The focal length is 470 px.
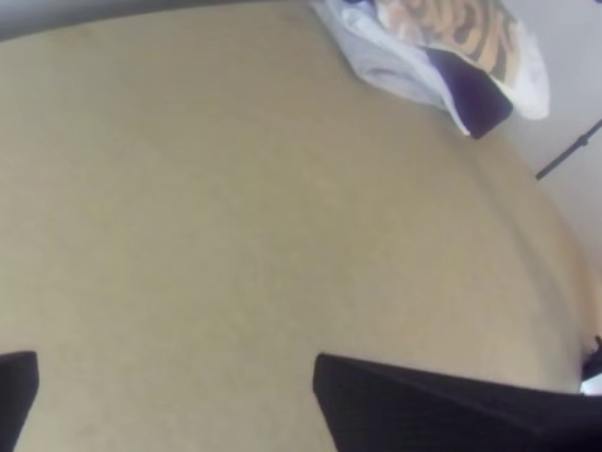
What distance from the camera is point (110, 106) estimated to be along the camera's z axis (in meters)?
0.35

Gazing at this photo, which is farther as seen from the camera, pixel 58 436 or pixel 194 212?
pixel 194 212

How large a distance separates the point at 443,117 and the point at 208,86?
0.38 m

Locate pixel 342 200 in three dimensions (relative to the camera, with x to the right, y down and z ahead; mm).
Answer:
(39, -23, 432)

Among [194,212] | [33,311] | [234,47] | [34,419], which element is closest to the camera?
[34,419]

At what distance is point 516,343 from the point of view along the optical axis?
18.88 inches

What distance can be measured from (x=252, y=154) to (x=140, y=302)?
0.17 metres

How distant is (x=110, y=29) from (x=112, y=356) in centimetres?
31.9

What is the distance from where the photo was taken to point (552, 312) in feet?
1.85

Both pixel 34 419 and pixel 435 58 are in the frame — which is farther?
pixel 435 58

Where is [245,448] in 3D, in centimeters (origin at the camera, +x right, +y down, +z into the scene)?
(-2.8, 13.5, 26.5)

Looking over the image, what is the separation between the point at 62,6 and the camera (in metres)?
0.54

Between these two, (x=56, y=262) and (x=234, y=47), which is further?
(x=234, y=47)

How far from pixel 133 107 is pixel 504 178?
1.799ft

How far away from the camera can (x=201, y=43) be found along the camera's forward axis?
1.505ft

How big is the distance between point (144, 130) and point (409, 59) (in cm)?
38.1

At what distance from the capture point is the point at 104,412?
231 mm

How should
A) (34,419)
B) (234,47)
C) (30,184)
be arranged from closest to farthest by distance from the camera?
(34,419), (30,184), (234,47)

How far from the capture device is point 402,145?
548 mm

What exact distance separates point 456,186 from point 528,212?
0.616 feet

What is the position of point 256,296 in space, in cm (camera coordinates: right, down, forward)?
(-3.0, 4.9, 32.7)

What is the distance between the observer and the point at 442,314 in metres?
0.43

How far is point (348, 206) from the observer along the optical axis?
1.417ft
